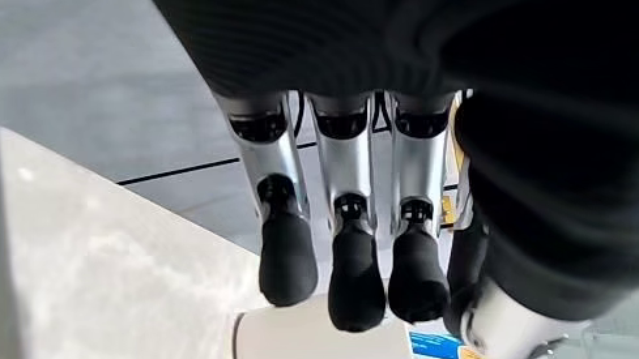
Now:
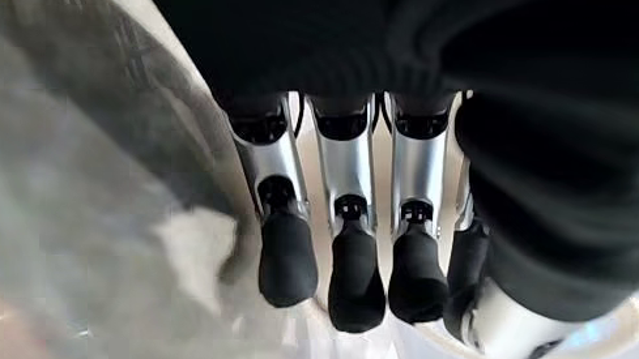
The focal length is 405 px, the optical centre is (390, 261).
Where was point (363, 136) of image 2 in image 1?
on the gripper
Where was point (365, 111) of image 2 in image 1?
on the gripper
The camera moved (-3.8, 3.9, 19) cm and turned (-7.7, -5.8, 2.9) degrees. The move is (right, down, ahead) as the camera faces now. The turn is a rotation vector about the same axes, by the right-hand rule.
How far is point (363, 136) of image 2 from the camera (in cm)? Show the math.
Same point in image 1: it moves with the camera, so can't triangulate
Depth ≈ 12.7 cm
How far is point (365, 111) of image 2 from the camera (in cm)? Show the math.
Same point in image 1: it moves with the camera, so can't triangulate
Depth ≈ 12.0 cm
